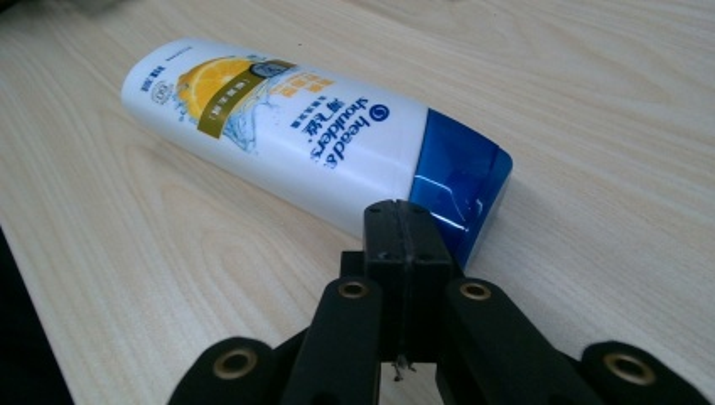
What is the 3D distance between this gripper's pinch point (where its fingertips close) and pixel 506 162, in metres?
0.042

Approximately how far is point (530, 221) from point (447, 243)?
59mm

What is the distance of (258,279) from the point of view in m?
0.139

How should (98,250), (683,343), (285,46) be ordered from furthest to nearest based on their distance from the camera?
(285,46) → (98,250) → (683,343)

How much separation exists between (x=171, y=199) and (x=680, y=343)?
0.194 meters

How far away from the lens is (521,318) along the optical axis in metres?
0.062

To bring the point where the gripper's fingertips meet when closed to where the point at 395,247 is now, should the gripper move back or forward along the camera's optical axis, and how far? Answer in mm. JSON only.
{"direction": "back", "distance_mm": 35}

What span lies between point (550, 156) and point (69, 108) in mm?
263

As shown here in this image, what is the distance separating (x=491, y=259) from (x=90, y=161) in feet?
0.663

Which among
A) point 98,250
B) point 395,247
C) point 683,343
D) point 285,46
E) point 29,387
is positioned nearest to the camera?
point 395,247

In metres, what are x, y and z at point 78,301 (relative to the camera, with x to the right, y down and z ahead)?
(-0.114, 0.040, 0.148)

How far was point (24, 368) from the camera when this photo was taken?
140mm

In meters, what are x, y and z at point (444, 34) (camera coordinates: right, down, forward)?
(0.046, -0.089, 0.193)

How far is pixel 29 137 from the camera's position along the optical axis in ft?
0.693

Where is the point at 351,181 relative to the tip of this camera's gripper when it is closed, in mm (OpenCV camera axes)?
(-11, -13, 7)

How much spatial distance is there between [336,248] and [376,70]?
100 millimetres

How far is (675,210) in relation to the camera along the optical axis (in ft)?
0.411

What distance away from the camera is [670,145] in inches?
5.43

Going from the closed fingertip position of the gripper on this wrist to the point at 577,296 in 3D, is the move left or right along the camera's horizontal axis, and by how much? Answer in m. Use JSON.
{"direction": "right", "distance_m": 0.062}

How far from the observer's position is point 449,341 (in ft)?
0.219

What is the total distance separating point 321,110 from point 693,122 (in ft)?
0.471

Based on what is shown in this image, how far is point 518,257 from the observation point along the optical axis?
126mm

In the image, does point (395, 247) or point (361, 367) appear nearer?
point (361, 367)

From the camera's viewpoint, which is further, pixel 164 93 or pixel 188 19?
pixel 188 19

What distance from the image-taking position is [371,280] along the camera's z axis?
0.072m

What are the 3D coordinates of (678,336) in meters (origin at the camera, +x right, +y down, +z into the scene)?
(0.094, 0.039, 0.107)

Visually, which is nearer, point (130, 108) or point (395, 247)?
point (395, 247)
